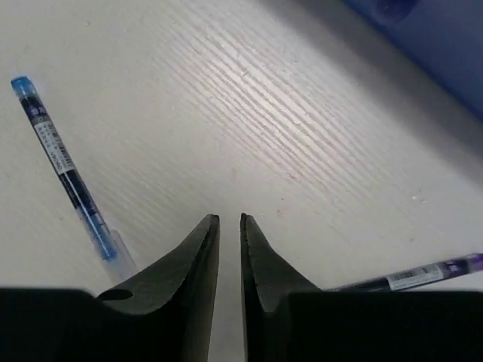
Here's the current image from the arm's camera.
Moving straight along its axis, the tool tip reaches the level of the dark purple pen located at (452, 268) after 18 mm.
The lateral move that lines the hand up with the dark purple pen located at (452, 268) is 121 mm right.
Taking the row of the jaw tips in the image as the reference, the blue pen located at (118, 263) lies below it.
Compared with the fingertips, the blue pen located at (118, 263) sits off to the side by 66 mm left.
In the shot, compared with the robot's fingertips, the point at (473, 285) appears lower.
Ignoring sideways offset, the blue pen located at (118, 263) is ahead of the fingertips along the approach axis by 21 mm.
